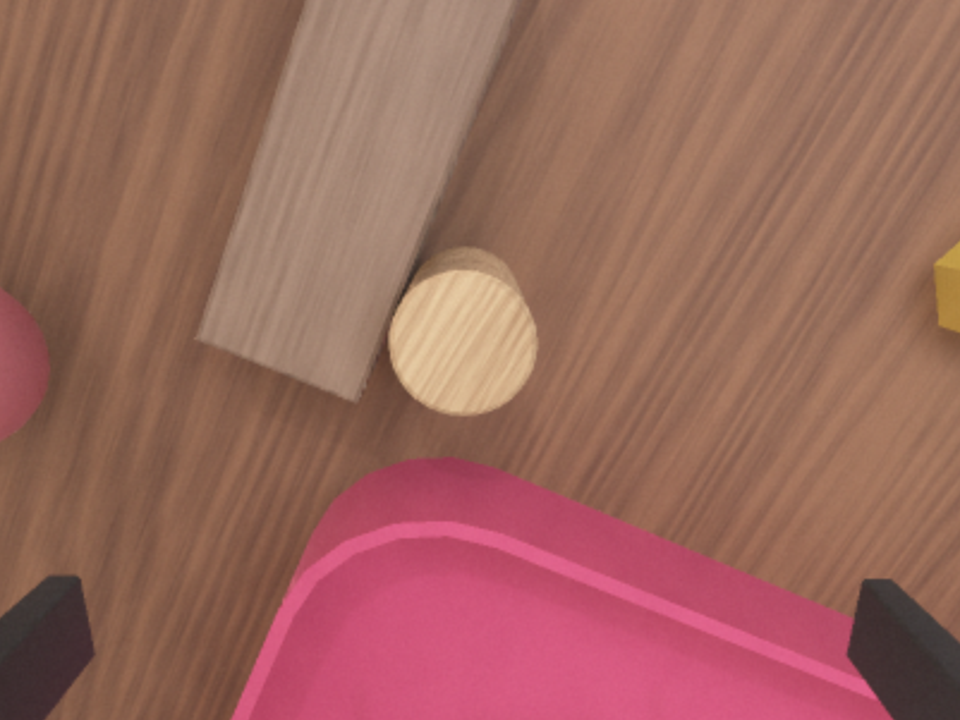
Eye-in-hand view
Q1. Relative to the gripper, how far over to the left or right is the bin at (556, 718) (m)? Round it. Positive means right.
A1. +0.03

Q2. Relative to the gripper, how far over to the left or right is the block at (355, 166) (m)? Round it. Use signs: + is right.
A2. -0.03

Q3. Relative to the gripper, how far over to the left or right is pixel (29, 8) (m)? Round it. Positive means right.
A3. -0.13

